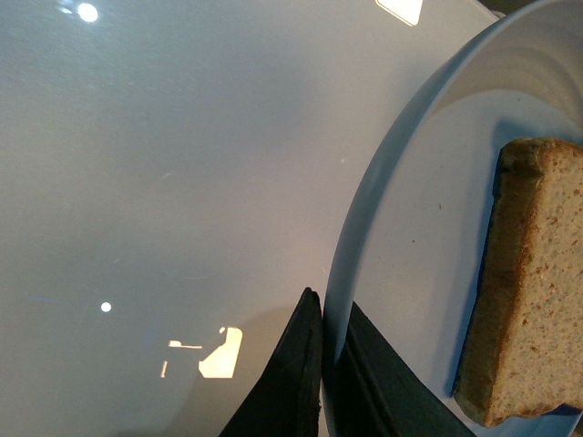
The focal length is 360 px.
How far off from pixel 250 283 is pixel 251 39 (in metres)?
0.264

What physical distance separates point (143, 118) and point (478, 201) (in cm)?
30.2

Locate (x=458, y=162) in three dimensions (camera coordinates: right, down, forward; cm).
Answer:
(5.9, -2.1, 12.7)

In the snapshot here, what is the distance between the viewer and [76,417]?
317 millimetres

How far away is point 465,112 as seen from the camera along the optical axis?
0.404 ft

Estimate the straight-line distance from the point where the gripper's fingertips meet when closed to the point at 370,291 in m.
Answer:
0.020

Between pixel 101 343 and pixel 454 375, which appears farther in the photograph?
pixel 101 343

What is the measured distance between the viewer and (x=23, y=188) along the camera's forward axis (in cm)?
28.9

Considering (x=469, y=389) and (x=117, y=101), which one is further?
(x=117, y=101)

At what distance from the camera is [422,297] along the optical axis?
13.0 cm

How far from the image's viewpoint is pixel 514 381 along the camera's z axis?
0.142 meters

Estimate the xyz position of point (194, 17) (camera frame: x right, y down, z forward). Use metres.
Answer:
(-0.095, -0.204, 0.356)

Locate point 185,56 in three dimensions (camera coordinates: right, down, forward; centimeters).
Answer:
(-10.4, -16.3, 35.4)

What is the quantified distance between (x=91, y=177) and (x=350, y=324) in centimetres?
30.7

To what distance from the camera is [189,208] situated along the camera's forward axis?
363mm

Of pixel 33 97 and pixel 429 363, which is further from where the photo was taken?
pixel 33 97

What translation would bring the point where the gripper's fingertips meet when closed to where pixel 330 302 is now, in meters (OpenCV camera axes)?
(0.000, -0.003, -0.017)

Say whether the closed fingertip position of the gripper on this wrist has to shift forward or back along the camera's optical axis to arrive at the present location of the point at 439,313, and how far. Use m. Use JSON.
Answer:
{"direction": "forward", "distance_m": 0.036}

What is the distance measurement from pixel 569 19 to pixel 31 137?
1.135 ft

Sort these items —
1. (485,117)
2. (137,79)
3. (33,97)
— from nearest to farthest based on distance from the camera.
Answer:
1. (485,117)
2. (33,97)
3. (137,79)

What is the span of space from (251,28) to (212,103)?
9.7cm

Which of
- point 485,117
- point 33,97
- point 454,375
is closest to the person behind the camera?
point 485,117

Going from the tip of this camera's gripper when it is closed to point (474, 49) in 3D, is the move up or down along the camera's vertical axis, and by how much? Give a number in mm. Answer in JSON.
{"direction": "up", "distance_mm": 63}

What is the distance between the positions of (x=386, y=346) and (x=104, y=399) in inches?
13.50

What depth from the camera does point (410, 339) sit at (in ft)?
0.430

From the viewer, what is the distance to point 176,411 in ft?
1.180

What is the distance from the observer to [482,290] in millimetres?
145
